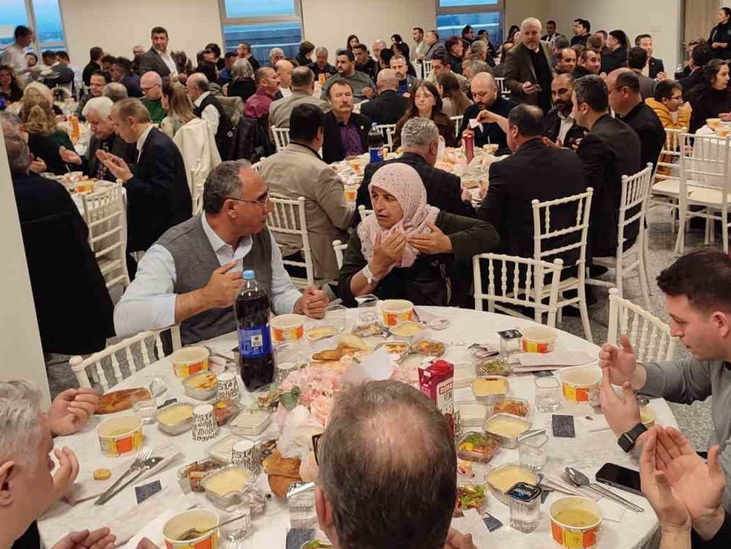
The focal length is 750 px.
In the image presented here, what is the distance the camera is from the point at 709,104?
7.44 m

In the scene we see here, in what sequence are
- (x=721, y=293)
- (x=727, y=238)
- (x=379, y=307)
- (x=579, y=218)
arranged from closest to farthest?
(x=721, y=293) → (x=379, y=307) → (x=579, y=218) → (x=727, y=238)

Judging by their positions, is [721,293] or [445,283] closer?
[721,293]

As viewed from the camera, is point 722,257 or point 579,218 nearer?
point 722,257

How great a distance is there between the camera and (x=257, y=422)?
224 cm

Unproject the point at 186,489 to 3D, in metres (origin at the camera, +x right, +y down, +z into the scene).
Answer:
(-0.44, 0.54, 2.00)

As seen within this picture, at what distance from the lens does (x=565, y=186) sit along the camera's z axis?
14.0 ft

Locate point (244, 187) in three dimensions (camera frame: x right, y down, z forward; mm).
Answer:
(-462, -339, 2953)

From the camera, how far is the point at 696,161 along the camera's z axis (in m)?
5.92

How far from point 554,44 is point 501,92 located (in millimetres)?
1615

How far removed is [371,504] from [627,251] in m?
4.73

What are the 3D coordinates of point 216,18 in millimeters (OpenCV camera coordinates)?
(-3054, -5269, 15587)

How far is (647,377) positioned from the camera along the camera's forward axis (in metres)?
2.28

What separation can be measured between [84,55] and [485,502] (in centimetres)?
1548

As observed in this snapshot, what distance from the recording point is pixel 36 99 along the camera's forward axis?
615 centimetres

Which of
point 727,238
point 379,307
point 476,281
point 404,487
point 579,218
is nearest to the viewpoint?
point 404,487

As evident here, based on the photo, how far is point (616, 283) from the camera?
17.3 ft

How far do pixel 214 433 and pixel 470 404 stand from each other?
735 millimetres

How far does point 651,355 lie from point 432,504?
1.69 meters

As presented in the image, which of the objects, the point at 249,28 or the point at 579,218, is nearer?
the point at 579,218

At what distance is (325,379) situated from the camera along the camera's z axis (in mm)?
2174

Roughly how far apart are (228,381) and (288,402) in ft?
0.75

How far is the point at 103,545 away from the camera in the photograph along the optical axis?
1.73m
